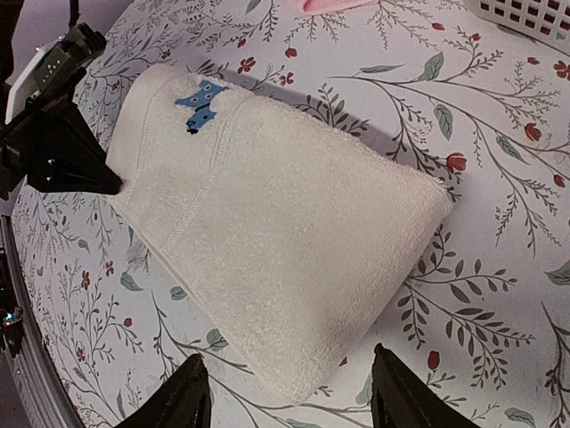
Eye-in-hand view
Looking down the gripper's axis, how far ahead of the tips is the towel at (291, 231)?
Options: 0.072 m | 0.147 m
0.072 m
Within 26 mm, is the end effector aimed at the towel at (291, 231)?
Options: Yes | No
Yes
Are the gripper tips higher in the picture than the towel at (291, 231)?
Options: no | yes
no
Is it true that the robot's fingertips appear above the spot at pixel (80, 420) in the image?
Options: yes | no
yes
